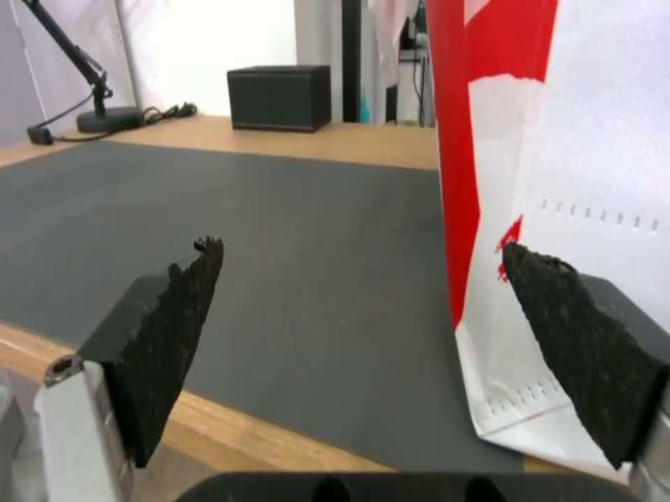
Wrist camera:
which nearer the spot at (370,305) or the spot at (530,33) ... spot at (530,33)
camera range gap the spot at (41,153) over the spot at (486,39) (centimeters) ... 51.7
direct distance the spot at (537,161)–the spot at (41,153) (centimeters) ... 85.8
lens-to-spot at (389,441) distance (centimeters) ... 18.7
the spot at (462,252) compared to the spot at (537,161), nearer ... spot at (537,161)
